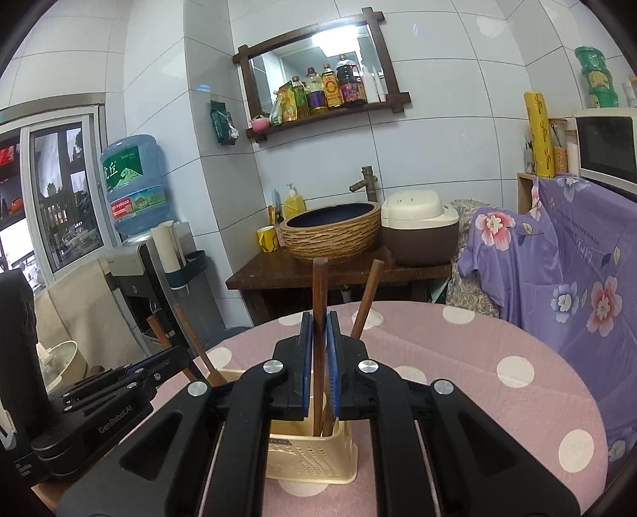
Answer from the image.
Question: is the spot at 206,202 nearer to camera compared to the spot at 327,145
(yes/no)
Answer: Yes

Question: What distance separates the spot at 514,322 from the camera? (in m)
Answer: Roughly 0.52 m from the viewpoint.

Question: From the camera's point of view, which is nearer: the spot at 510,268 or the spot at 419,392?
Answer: The spot at 419,392.

